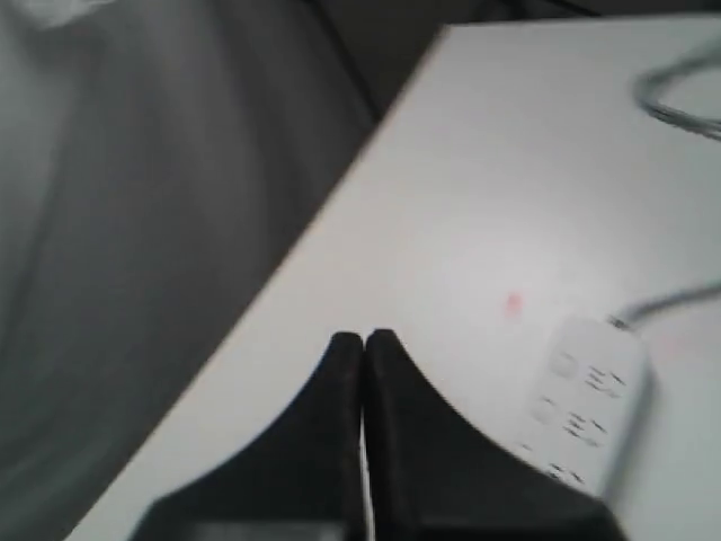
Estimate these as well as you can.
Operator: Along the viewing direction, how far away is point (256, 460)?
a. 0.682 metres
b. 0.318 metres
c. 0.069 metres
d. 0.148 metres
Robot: c
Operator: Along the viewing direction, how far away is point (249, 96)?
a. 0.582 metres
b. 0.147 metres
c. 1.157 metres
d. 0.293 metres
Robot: c
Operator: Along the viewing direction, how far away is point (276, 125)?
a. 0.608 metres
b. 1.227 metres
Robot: b
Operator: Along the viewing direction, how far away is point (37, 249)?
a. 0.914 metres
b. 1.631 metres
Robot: a
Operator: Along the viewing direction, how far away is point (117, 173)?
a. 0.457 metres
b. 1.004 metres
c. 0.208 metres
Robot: b
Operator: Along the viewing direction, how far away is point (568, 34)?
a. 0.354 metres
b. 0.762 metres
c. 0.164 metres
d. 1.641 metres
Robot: b
